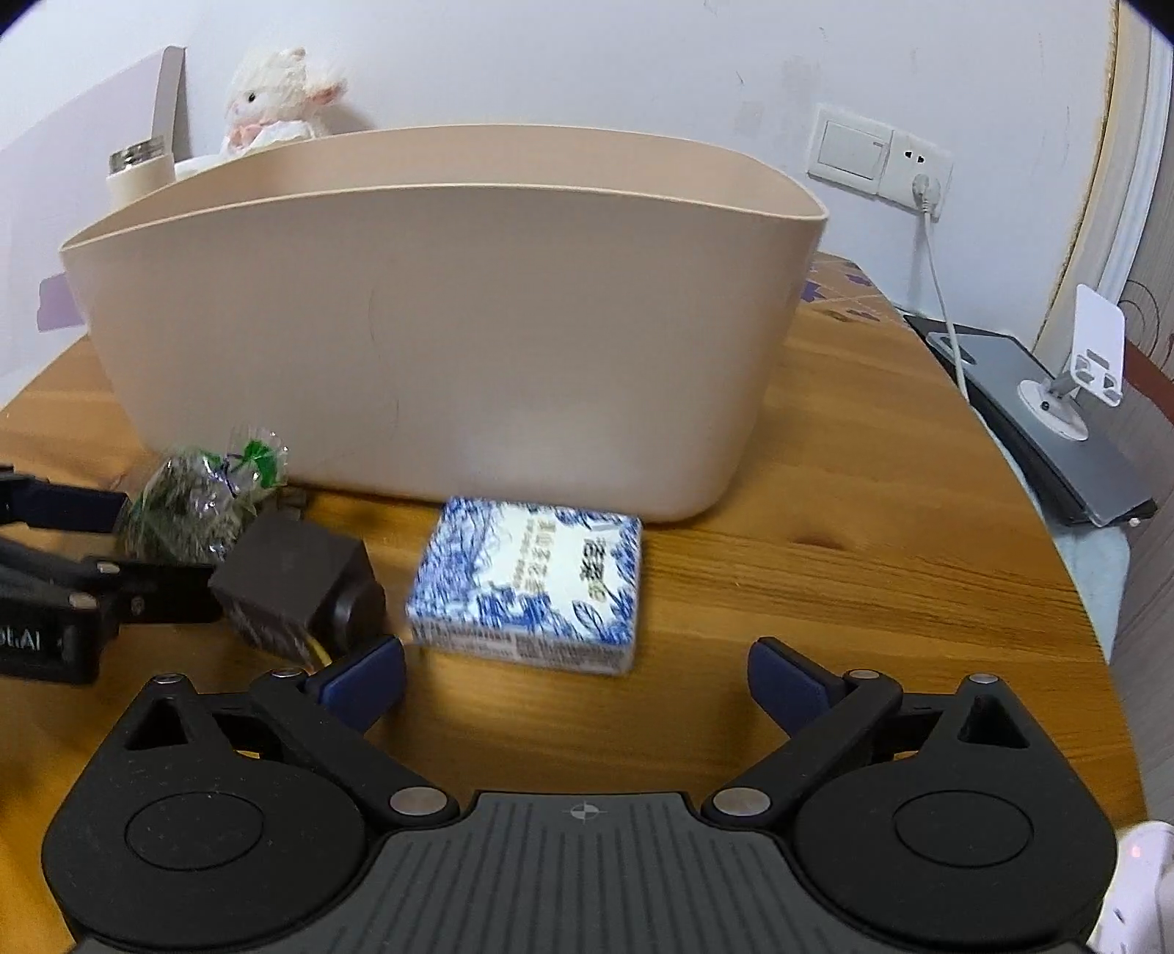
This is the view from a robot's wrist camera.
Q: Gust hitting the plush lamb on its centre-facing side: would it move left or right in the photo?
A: Left
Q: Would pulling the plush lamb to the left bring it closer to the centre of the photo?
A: No
